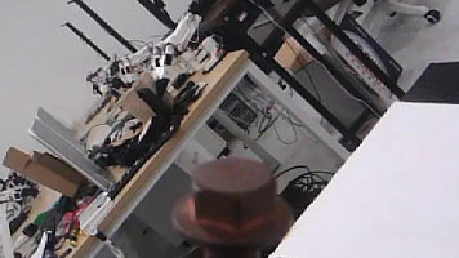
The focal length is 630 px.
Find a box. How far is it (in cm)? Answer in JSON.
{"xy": [41, 168], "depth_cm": 227.5}
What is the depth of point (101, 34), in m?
4.96
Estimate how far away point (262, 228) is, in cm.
9.8
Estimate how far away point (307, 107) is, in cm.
227.1
